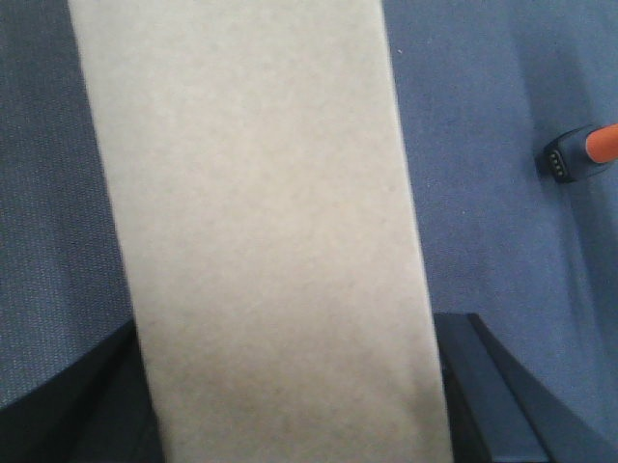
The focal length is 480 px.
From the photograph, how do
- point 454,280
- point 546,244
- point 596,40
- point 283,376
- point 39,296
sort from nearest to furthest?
point 283,376
point 39,296
point 454,280
point 546,244
point 596,40

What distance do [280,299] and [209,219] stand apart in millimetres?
17

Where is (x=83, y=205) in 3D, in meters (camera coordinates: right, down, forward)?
(-0.128, -0.003, 0.282)

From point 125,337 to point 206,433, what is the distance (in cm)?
2.3

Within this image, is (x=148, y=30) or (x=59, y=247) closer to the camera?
(x=148, y=30)

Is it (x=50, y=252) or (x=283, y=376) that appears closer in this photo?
(x=283, y=376)

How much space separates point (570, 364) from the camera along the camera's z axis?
0.464 meters

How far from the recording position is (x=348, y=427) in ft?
0.250

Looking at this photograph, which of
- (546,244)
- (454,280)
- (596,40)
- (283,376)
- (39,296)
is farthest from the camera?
(596,40)

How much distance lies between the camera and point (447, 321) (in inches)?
3.53

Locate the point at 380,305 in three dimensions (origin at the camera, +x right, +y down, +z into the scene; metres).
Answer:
(0.013, 0.015, 0.078)

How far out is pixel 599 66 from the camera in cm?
55.6

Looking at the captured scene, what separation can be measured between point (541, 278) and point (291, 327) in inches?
17.73

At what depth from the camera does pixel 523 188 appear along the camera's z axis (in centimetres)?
46.5

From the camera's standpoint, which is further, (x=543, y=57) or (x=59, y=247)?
(x=543, y=57)

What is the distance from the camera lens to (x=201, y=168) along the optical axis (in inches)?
3.09

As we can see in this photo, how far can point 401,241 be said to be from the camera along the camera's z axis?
0.080 meters

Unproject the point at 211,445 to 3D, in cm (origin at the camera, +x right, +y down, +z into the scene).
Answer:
(-1.4, 3.8, 7.7)

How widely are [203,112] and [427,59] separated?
389mm

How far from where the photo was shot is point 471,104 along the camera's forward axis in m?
0.445

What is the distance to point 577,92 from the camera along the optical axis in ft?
1.730

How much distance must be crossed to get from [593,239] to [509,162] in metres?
0.140

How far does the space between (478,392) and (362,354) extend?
0.058ft
